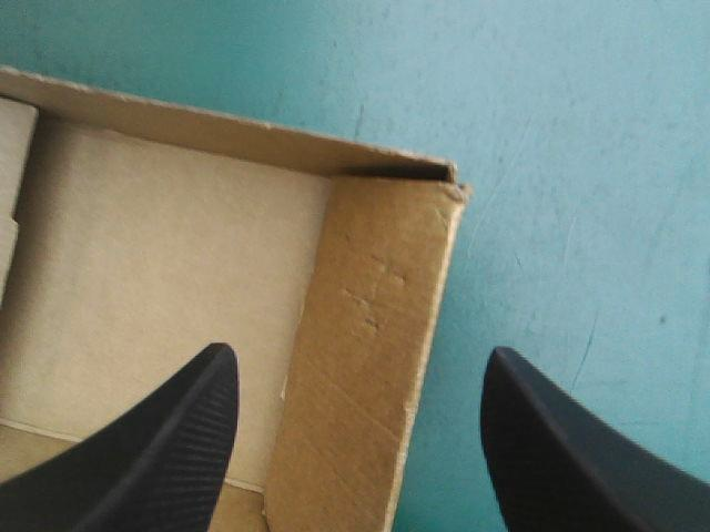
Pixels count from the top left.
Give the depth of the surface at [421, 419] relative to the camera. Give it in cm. approx. 28.7 cm
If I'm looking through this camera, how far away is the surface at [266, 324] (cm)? approx. 29.4 cm
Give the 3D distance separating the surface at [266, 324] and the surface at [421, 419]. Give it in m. approx. 0.095 m
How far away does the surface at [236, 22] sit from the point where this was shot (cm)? approx. 30.6 cm
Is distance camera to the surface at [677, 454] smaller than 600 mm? yes
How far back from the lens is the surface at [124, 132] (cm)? approx. 29.5 cm
